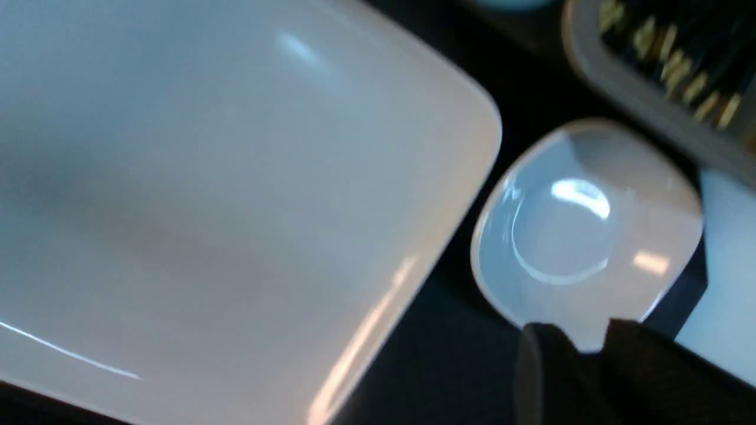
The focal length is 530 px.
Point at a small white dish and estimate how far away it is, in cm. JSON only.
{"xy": [586, 238], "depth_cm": 31.8}
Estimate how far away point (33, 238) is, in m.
0.245
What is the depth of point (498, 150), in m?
0.281
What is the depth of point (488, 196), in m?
0.289
